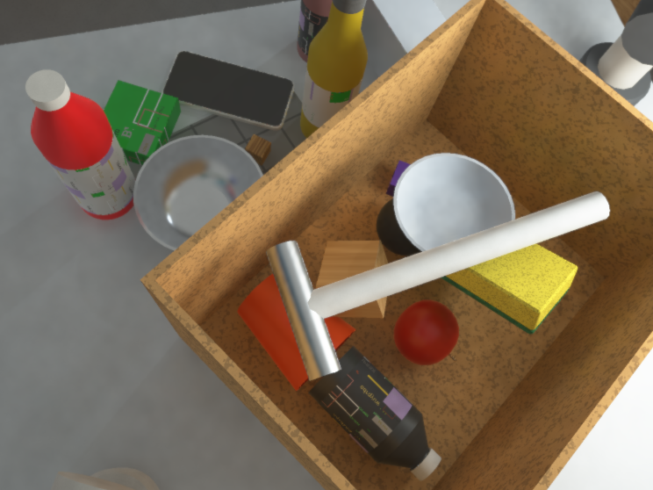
i need the depth for point (293, 298)
A rough figure will do. Answer in a sentence.
Answer:
The distance from the camera to point (293, 298) is 476 mm.
Estimate the distance that separates the box at (140, 119) and the bottle at (80, 147). A rough figure will do. Answer in a sentence.
Answer:
The straight-line distance between the box at (140, 119) and the bottle at (80, 147) is 161 mm.
Looking at this photo, what's the depth of the sponge at (518, 284)? A rough figure will do. Answer in a sentence.
Answer:
Measured from the camera, the sponge at (518, 284) is 512 mm away.
what's the gap in depth from point (264, 192) to the box at (140, 119)
A rough figure will do. Answer in a sentence.
Answer:
The camera's distance to the box at (140, 119) is greater than its distance to point (264, 192) by 205 mm.
